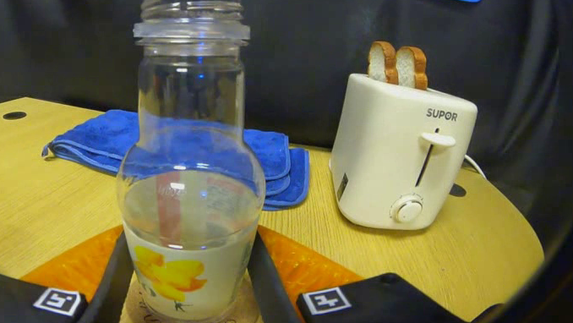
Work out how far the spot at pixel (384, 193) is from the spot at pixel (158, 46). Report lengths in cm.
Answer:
26.0
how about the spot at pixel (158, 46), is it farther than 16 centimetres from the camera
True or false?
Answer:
False
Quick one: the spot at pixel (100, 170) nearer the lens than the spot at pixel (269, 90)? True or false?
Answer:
True
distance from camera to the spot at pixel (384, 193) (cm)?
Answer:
27.2
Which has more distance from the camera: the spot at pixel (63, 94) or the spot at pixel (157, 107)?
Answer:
spot at pixel (63, 94)
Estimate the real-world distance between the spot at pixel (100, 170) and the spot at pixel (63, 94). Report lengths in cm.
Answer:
41.2
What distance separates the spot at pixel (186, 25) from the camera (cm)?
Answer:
7.0
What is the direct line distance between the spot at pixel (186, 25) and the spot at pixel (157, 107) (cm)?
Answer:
3.3
